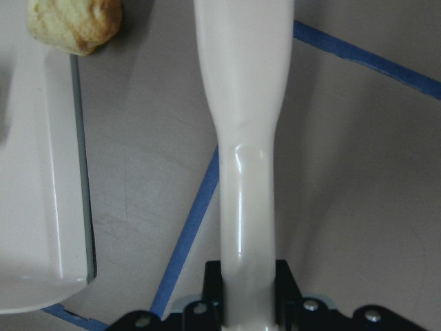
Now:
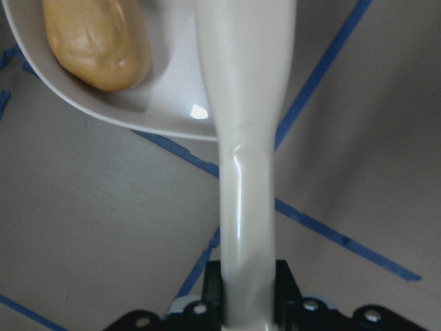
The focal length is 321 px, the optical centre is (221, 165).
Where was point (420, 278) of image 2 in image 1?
out of view
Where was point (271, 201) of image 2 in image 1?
moved
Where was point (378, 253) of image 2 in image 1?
out of view
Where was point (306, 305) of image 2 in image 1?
on the gripper
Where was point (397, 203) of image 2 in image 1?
out of view
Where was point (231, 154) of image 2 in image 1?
moved
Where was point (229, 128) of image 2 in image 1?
moved
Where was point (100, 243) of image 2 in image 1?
out of view
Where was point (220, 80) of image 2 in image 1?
moved
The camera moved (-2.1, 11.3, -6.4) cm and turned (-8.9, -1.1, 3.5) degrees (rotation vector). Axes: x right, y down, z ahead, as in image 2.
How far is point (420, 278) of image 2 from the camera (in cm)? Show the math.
Match in image 1: out of view, so can't triangulate
Depth by eye ≈ 32.8 cm
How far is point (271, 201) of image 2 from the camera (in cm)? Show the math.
Match in image 1: it moved, so can't triangulate
Depth by eye ≈ 13.7 cm
